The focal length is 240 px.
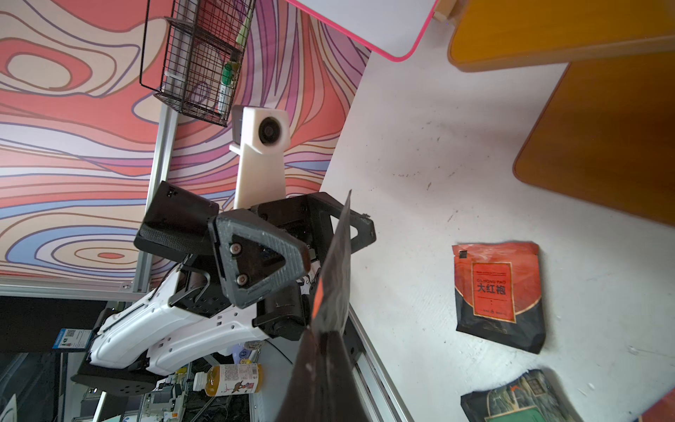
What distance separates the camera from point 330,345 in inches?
3.18

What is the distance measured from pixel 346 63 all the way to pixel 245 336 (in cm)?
59.1

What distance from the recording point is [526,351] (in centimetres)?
20.8

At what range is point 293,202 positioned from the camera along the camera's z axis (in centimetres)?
21.3

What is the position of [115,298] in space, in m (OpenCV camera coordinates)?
(-0.531, 0.205, 0.595)

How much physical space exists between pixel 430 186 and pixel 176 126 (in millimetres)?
521

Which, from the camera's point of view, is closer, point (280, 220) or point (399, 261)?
point (280, 220)

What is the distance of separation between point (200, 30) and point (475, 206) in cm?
52.0

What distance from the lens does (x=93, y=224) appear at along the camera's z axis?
539mm

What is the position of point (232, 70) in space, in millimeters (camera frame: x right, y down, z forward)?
(-157, -220, 397)

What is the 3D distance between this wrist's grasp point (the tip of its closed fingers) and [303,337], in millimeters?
14

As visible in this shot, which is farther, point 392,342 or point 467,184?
point 392,342

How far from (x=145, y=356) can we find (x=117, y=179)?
366mm

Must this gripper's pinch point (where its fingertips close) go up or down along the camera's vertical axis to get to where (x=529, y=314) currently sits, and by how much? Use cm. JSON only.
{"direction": "down", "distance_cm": 3.4}

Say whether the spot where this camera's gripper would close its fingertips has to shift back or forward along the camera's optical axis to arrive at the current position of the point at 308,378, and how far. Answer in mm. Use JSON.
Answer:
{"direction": "back", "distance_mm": 27}

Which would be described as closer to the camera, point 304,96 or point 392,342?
point 392,342

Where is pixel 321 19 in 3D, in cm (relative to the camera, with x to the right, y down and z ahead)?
(-0.6, -25.3, 33.6)

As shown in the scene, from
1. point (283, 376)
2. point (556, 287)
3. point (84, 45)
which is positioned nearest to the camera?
point (556, 287)

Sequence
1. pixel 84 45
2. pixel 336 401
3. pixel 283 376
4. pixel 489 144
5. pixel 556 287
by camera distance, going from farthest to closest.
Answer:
pixel 283 376 > pixel 84 45 > pixel 489 144 > pixel 556 287 > pixel 336 401

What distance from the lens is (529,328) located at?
0.672 feet

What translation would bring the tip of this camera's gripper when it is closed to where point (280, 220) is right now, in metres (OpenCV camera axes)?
(-0.040, -0.043, 0.109)

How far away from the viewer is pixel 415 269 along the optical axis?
1.063 ft

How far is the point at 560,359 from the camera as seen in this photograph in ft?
0.620

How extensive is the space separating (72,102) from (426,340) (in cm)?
71.6

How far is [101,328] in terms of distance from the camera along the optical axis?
331 mm

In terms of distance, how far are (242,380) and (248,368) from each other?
0.033 meters

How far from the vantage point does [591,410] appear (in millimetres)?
171
